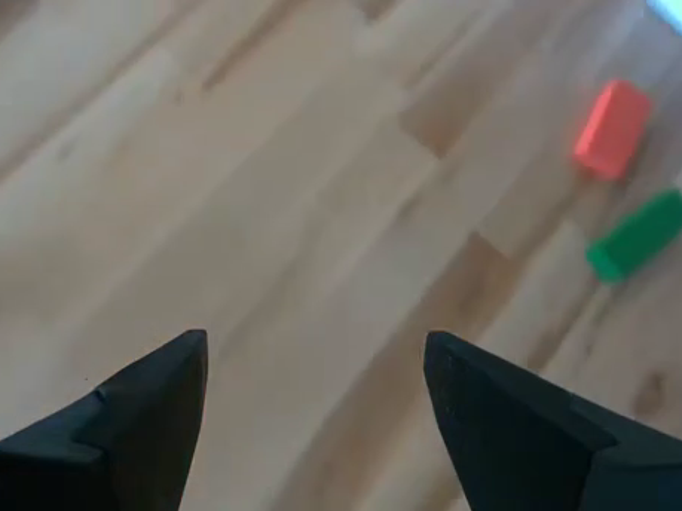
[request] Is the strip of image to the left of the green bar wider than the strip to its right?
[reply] Yes
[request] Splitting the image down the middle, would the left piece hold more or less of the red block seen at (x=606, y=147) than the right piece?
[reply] Less
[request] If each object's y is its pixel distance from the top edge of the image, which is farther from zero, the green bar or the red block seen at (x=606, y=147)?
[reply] The green bar
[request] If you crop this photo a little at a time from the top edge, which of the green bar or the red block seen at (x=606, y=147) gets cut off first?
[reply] The red block
